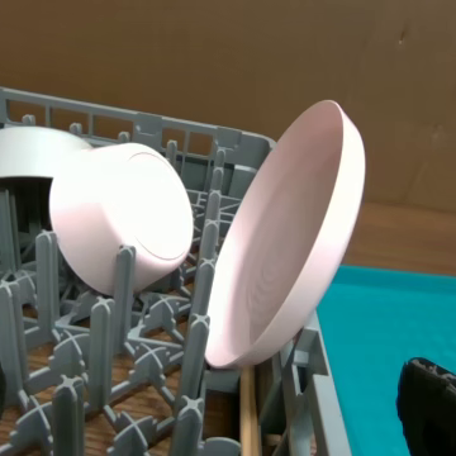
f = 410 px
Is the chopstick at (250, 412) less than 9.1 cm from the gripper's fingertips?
no
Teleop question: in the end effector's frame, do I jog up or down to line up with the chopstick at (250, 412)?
down
